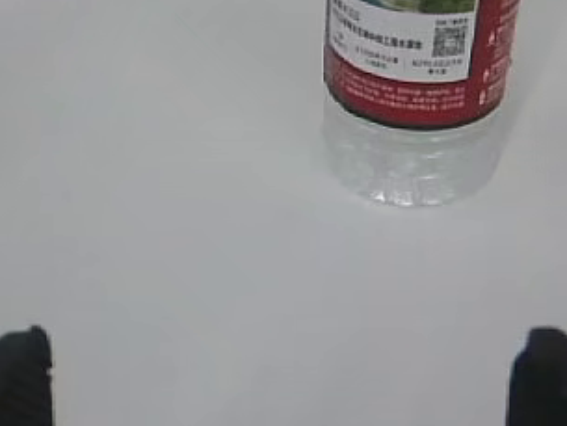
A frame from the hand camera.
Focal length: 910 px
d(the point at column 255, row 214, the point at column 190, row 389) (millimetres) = 76
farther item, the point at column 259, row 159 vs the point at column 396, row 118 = point at column 259, row 159
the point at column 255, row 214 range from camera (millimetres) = 318
